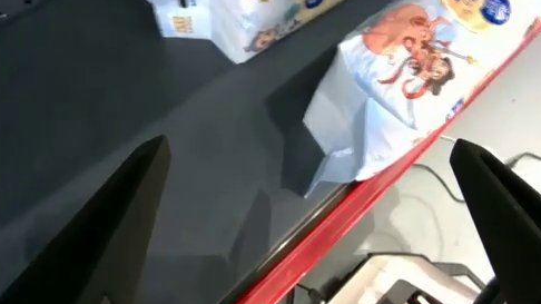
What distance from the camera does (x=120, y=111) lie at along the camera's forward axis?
290mm

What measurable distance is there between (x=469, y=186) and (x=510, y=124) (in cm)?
147.6

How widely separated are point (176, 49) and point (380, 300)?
0.895m

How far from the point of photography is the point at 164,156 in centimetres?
12.0

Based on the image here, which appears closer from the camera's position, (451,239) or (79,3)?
(79,3)

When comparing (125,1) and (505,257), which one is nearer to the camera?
(505,257)

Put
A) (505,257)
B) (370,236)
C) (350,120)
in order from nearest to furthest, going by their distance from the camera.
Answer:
(505,257) < (350,120) < (370,236)

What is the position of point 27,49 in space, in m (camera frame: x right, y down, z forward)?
(-0.195, -0.082, 0.302)

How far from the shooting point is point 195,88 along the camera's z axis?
11.93 inches

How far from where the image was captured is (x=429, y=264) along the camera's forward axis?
3.329 feet

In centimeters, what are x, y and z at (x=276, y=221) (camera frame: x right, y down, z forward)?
(0.4, 5.2, 27.2)

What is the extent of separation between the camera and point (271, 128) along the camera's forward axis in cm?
29.8

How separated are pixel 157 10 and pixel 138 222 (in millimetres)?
230

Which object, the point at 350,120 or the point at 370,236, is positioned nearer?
the point at 350,120

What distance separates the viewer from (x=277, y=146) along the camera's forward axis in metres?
0.294

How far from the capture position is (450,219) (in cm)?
116.6

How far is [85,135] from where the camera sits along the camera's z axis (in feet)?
0.923

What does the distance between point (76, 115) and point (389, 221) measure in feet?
3.373

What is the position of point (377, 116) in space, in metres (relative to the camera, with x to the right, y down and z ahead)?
(0.060, -0.020, 0.204)

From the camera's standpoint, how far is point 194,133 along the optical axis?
0.289 meters

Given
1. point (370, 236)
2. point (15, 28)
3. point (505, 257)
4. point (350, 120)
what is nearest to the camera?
point (505, 257)

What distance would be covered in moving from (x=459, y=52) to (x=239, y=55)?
0.542ft

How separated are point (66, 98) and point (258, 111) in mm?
149
